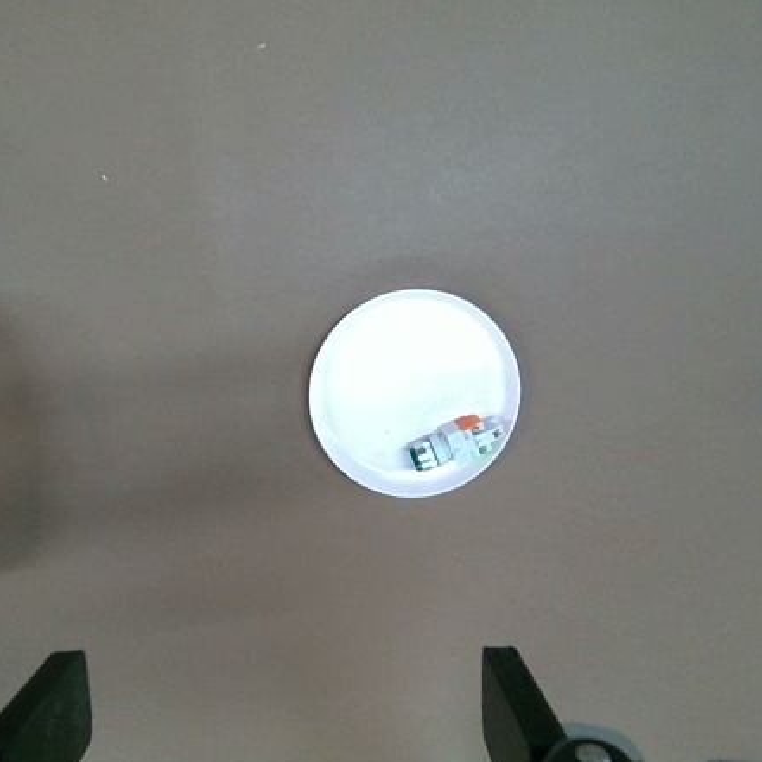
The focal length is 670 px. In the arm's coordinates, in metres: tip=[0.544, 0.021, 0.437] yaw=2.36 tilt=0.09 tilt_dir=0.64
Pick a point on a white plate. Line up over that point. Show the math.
White plate: at (413, 361)
Where the gripper would land: (320, 384)
Offset right in the picture ≈ 0.083 m
Offset up in the picture ≈ 0.017 m
Picture right, in the arm's axes = (cos(yaw), sin(yaw)) = (cos(2.36), sin(2.36)) = (-0.710, 0.704)
Picture up, in the arm's axes = (-sin(yaw), cos(yaw)) = (-0.704, -0.710)
Move = offset right × picture right + offset up × picture up = 0.083 × (-0.710, 0.704) + 0.017 × (-0.704, -0.710) = (-0.071, 0.046) m
New position = tip + move = (0.544, 0.021) + (-0.071, 0.046) = (0.473, 0.067) m
Distance to move = √((-0.071)² + 0.046²) = 0.085 m
Lined up already (within 0.02 m)? 0.085 ≥ 0.02, so no
